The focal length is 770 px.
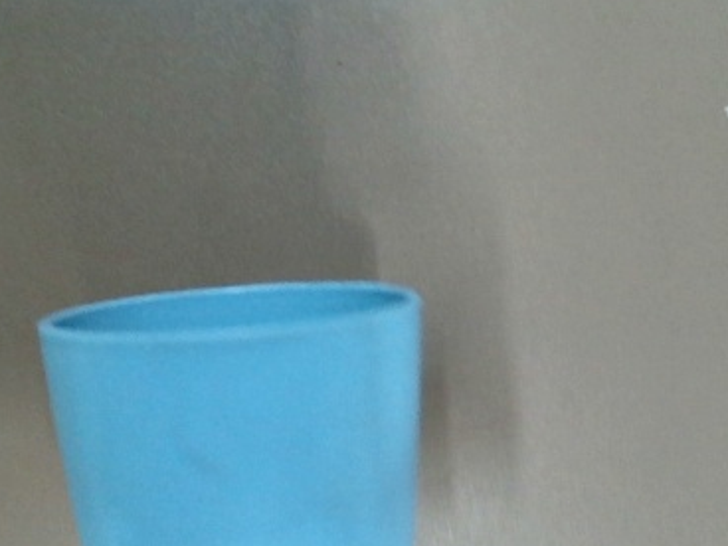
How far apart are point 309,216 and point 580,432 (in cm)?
9.1

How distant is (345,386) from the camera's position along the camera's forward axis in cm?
13.5

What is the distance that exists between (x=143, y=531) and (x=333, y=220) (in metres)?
0.10

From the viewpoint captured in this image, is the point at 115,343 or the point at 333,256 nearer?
the point at 115,343

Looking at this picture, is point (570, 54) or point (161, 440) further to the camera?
point (570, 54)

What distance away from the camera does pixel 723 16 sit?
20.4cm

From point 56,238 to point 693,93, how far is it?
0.17 m

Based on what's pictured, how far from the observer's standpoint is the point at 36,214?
193 millimetres

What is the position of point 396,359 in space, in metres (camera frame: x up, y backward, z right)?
(-0.019, -0.165, 0.007)

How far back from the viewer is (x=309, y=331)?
128 millimetres

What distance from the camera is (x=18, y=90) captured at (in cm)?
19.3

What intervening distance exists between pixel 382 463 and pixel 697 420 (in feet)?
0.34

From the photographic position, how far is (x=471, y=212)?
200mm

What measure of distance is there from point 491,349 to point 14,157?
0.13 metres

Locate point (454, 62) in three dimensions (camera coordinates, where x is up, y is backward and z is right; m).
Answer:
(0.053, -0.200, 0.023)

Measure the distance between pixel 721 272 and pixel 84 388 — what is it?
16.2cm

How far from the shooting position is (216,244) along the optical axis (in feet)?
0.64

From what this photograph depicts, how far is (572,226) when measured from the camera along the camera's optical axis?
201 mm

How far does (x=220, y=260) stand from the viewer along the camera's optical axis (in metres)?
0.20

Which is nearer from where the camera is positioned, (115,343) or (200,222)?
(115,343)

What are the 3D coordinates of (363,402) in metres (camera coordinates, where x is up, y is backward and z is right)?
(-0.024, -0.139, 0.000)
